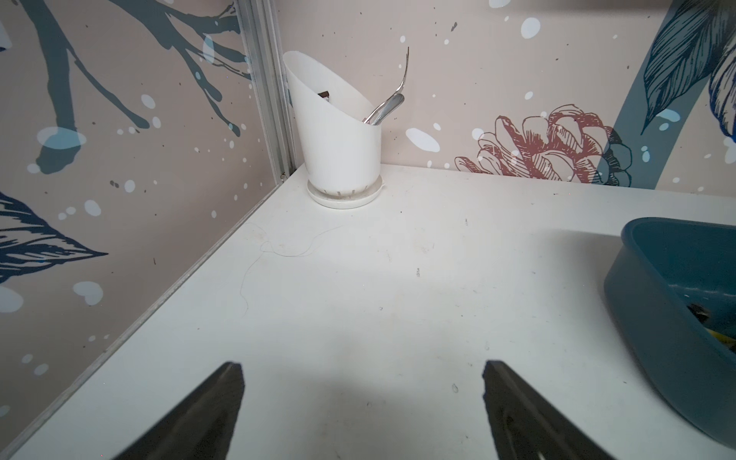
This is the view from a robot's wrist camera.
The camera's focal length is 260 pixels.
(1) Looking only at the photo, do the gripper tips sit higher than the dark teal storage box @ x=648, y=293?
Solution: Nope.
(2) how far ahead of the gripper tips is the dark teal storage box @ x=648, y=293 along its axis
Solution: 8.8 cm.
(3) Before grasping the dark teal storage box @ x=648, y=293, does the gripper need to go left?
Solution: Nope.
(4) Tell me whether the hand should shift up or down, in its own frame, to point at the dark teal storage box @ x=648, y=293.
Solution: Down.
